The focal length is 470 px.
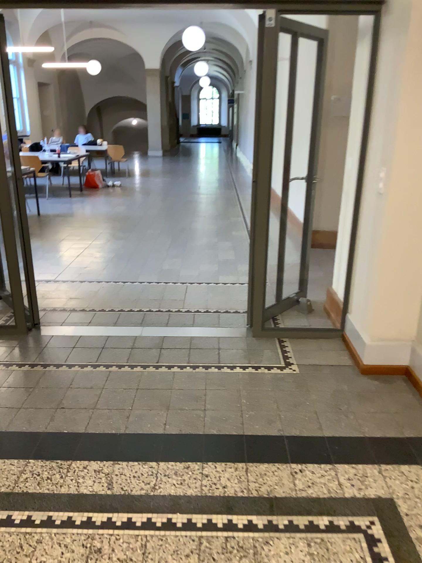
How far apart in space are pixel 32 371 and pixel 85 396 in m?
0.48

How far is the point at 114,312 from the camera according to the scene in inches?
148

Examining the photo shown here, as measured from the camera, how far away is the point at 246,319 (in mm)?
3535

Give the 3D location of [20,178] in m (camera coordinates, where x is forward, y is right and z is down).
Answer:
(3.19, -1.30, -0.66)

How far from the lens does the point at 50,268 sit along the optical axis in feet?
15.4

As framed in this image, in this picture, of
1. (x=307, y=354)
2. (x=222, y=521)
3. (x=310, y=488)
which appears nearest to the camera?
(x=222, y=521)

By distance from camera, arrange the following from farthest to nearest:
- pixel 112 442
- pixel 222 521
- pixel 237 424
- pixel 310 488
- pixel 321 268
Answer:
pixel 321 268
pixel 237 424
pixel 112 442
pixel 310 488
pixel 222 521

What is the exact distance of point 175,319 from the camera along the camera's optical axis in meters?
3.67

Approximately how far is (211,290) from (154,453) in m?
2.21

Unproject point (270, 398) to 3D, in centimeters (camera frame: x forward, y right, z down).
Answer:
(265, 34, 70)

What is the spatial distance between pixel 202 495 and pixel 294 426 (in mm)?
658

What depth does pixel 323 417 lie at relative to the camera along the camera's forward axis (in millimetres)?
2477

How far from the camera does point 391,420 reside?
2.46m

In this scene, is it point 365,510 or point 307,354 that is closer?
point 365,510

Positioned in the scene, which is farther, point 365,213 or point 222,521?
point 365,213

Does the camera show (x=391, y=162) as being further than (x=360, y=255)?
No

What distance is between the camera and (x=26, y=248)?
3309 millimetres

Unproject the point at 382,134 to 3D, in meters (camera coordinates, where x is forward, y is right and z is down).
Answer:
(2.62, 0.97, -0.79)

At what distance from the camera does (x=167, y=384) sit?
2.79 metres

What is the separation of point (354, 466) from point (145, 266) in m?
3.15

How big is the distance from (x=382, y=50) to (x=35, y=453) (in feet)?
9.06

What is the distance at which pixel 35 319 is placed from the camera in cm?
343

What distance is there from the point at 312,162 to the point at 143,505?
266 cm
